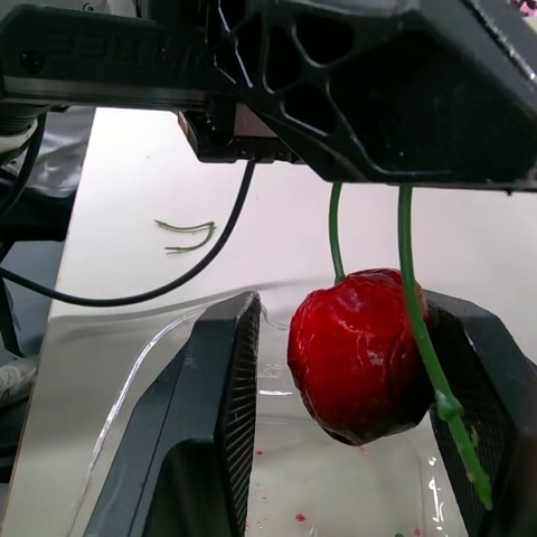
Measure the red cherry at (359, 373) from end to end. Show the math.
Physical size ~ 2.6 cm
Edge pixels: (335, 285), (377, 437)
Size in pixels = sqrt((377 - 335)**2 + (437 - 285)**2) = 158 px
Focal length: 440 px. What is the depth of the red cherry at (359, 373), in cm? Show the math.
Distance = focal length * physical size / size in pixels = 440 * 2.6 / 158 = 7.2 cm
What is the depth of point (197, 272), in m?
0.318
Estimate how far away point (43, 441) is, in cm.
24.7
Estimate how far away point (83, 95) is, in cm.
9.4
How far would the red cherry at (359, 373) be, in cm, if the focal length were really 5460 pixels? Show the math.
Distance = focal length * physical size / size in pixels = 5460 * 2.6 / 158 = 89.8 cm
